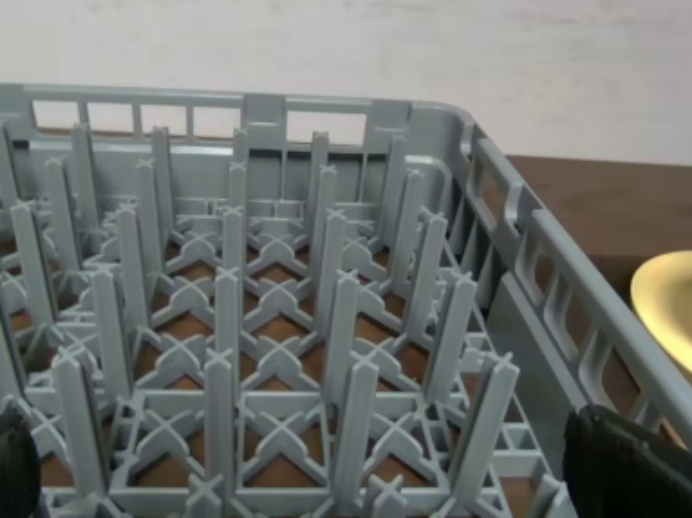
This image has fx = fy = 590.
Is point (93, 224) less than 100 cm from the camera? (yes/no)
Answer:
yes
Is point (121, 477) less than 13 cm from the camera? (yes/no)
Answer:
no
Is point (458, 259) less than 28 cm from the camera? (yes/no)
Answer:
no
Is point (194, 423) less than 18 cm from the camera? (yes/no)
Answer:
no
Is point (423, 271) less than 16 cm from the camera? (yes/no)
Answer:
no
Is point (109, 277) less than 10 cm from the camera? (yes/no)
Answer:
no
